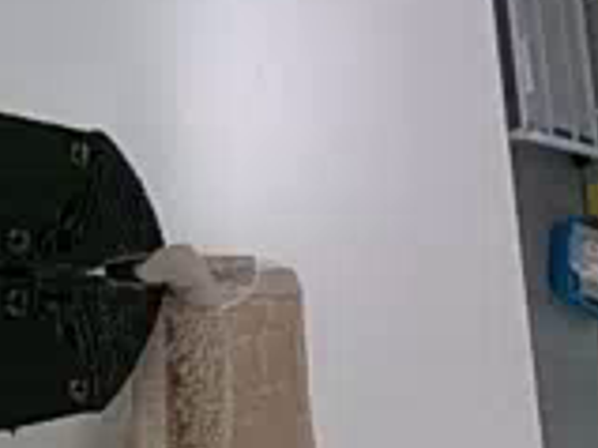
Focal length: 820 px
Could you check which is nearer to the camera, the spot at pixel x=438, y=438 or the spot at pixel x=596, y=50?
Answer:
the spot at pixel x=438, y=438
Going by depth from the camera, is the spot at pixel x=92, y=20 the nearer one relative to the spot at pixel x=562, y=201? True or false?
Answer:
true
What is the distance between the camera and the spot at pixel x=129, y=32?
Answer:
~17.4 inches
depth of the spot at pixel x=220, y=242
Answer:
~17.8 inches
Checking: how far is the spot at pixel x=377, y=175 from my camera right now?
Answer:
~21.2 inches
